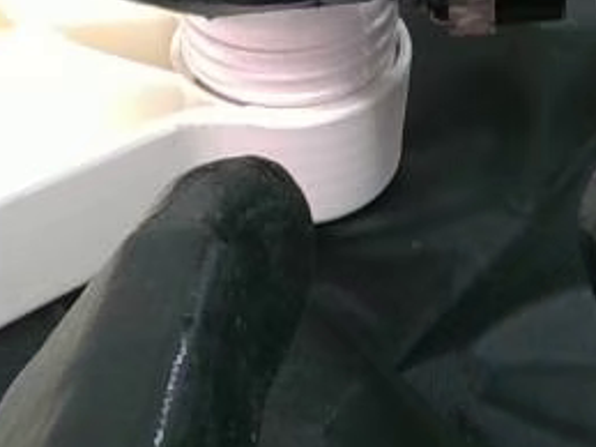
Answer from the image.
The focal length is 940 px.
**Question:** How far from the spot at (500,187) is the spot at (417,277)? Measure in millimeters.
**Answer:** 34 mm

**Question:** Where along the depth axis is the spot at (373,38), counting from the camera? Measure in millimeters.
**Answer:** 186 mm

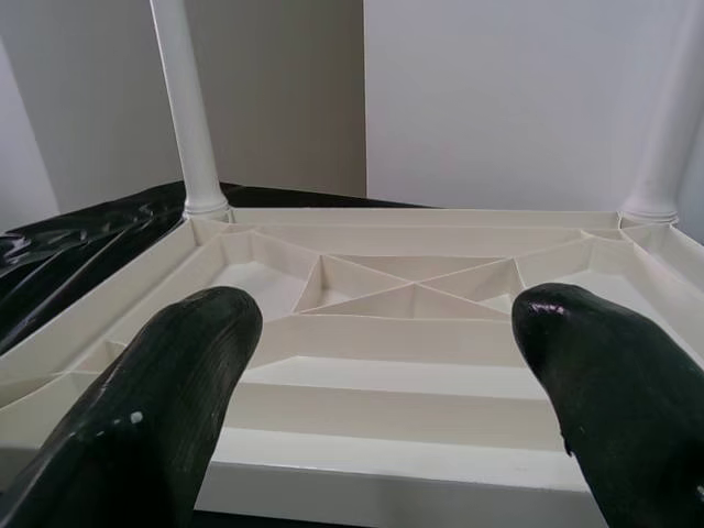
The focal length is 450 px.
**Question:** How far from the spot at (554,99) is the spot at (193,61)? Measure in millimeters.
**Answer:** 358 mm

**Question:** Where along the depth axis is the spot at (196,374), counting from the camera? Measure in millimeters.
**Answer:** 70 mm

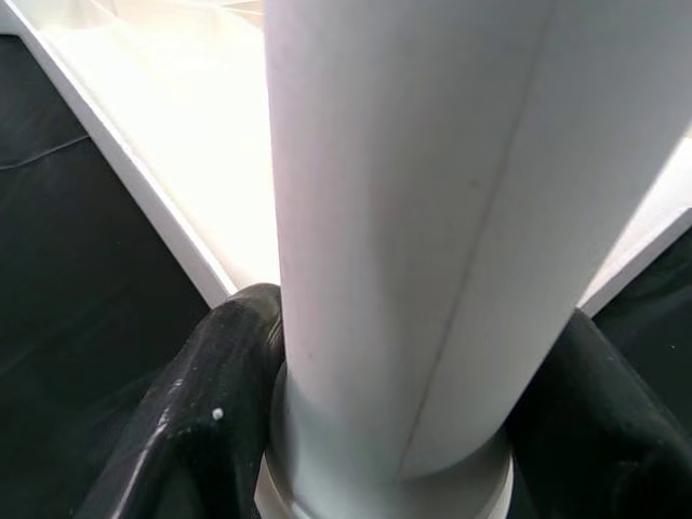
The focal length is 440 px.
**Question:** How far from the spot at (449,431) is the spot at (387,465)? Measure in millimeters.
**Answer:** 11 mm

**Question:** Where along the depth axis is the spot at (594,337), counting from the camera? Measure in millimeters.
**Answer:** 64 mm

